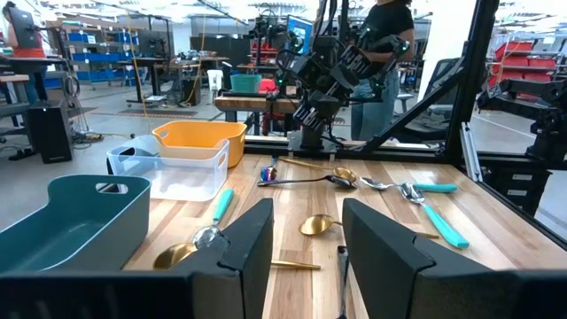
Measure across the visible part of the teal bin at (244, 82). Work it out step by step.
True size: about 20.0 cm
Edges: (231, 83), (260, 83)
Size in the image = 260 - 231 = 29 px
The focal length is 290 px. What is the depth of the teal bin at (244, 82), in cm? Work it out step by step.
Depth = focal length * true size / size in the image = 290 * 20.0 / 29 = 200.0 cm
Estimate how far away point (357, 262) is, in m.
0.090
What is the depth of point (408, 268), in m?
0.061
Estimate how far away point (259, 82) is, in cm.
200.2
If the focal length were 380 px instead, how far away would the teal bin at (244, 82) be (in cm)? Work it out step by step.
Depth = focal length * true size / size in the image = 380 * 20.0 / 29 = 262.1 cm
